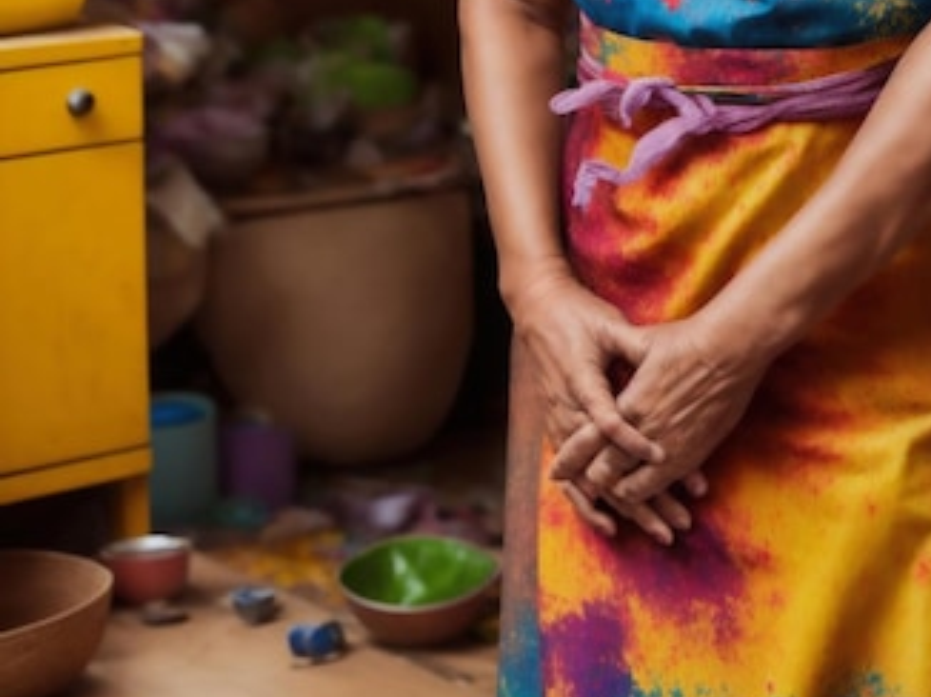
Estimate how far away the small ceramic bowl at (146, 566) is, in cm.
380.1
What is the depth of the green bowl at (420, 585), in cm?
396.3
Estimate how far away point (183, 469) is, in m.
4.703
